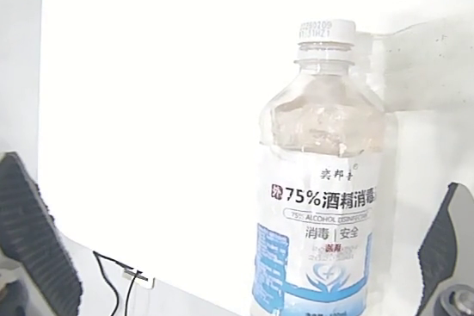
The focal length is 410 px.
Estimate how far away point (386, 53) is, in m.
0.230
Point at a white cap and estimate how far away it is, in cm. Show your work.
Position in the image: (313, 31)
Endpoints: (299, 31), (355, 32)
Span in pixels = sqrt((355 - 299)^2 + (32 - 31)^2) = 56 px
Actual span ≈ 2.7 cm
Depth = focal length * actual span / span in pixels = 410 * 2.7 / 56 = 19.8 cm
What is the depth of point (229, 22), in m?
0.266
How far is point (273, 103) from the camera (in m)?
0.215
